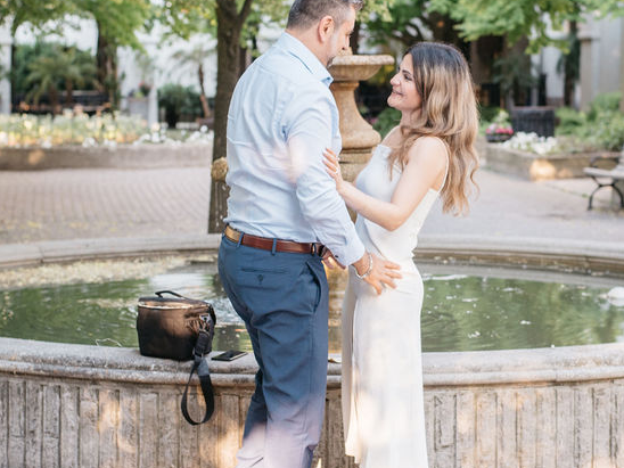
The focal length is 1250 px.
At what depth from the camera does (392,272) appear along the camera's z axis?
439 centimetres

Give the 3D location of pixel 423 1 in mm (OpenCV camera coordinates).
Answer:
(2860, -5982, 31984)

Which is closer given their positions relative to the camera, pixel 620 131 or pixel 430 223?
pixel 430 223

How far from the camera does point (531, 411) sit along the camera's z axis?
4.98 meters

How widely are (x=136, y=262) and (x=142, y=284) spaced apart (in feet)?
2.05

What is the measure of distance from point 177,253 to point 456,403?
4918 millimetres

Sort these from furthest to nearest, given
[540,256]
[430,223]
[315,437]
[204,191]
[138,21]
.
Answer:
[138,21] → [204,191] → [430,223] → [540,256] → [315,437]

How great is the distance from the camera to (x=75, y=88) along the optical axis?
43.0 meters

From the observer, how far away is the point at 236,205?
14.1 feet

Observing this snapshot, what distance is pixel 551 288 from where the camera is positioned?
336 inches

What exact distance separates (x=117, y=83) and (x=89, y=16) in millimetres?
11089

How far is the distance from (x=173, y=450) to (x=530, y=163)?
18361 millimetres

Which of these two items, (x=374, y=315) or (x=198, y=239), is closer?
(x=374, y=315)

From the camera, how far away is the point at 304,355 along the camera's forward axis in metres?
4.25

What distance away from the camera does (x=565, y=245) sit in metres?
9.09

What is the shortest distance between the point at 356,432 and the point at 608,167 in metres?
16.2

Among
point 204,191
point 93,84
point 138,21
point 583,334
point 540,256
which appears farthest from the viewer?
point 93,84

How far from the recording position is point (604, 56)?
37.8 meters

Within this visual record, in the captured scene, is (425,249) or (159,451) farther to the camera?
(425,249)

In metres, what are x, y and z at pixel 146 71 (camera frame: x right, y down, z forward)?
(-5.44, -5.35, 41.06)

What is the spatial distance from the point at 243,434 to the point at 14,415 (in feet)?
3.64

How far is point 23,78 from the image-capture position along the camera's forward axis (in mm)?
42427

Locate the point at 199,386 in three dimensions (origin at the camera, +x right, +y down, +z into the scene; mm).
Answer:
(-443, 603, 4956)
